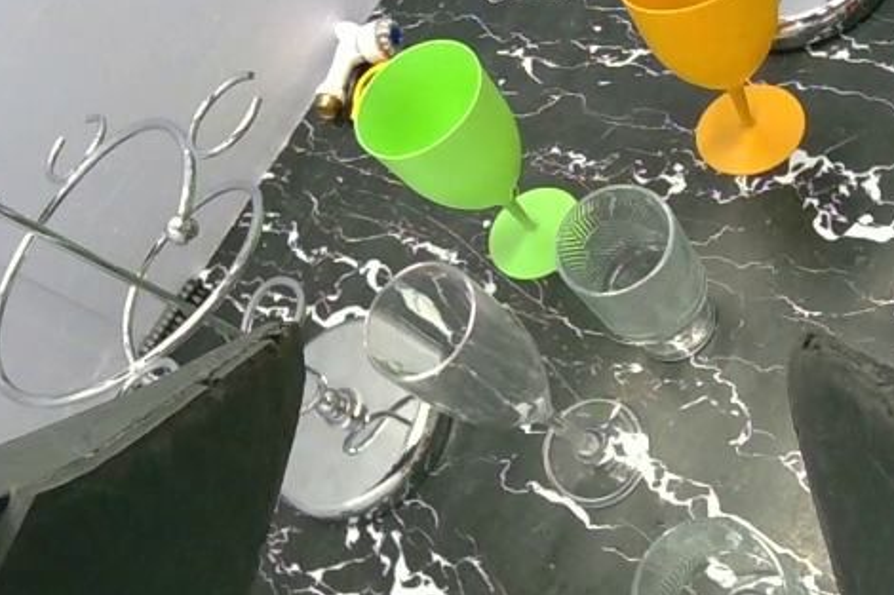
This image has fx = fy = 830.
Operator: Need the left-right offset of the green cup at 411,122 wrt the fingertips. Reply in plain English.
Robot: The side offset from the fingertips to the green cup at 411,122 works out to 8.6 cm to the left.
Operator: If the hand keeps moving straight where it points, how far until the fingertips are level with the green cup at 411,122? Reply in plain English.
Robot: To be level with the green cup at 411,122, the gripper must still advance 29.8 cm.
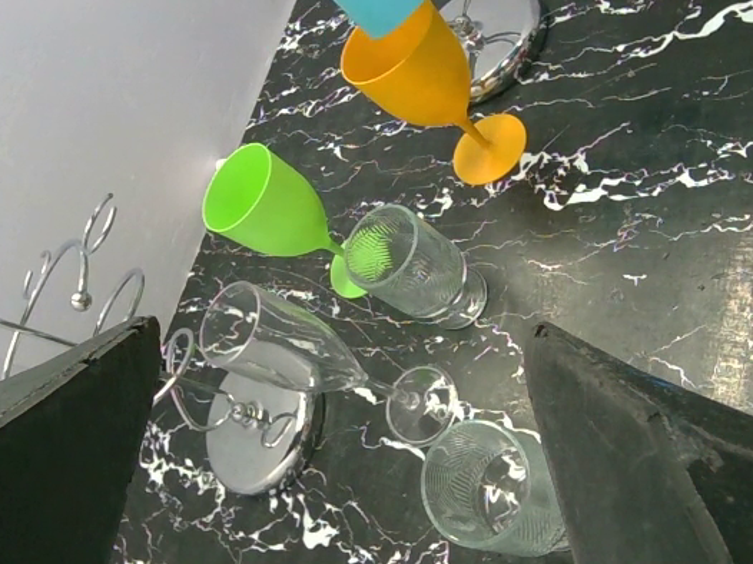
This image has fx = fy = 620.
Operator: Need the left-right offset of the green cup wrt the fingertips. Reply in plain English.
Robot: The side offset from the fingertips to the green cup works out to 6.7 cm to the left.
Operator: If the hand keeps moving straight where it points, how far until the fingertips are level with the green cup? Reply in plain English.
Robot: To be level with the green cup, the gripper must still advance 26.1 cm.
